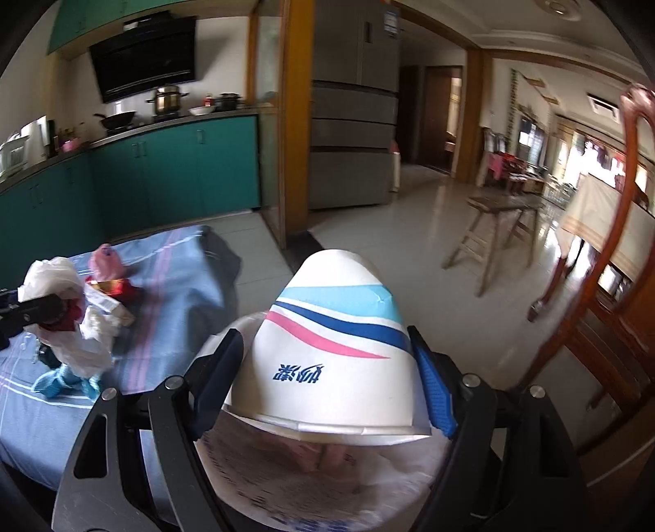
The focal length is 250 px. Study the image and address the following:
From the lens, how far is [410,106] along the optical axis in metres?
3.796

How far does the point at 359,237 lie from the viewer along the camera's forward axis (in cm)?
158.7

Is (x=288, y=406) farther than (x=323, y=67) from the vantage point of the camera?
No

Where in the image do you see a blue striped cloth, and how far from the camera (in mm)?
(180, 282), 341 mm

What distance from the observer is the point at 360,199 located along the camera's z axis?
77.61 inches

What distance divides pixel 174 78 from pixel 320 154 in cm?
142.1

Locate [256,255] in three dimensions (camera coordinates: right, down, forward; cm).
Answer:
(-37.3, -5.4, 136.4)

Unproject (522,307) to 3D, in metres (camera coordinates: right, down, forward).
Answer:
(1.064, 0.225, 1.033)

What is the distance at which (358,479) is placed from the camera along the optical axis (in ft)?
0.718

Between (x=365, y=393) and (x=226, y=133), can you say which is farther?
(x=226, y=133)

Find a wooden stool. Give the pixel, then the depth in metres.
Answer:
(505, 204), 0.988 metres

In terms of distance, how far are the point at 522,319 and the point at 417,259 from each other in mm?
697

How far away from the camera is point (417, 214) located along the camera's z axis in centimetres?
200.4

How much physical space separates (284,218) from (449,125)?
4559 mm

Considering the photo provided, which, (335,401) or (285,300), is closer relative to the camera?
(335,401)

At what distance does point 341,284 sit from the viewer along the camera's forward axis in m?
0.116

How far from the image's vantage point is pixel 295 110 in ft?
3.661

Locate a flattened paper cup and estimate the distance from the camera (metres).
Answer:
(336, 340), 0.097 metres

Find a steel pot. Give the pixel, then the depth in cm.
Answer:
[168, 100], 127.6 cm

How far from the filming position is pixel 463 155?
3.316 metres

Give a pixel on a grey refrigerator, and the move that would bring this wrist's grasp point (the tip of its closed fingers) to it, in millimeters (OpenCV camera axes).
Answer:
(352, 115), offset (201, -1107, 1437)

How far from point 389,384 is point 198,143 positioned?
180.1 cm
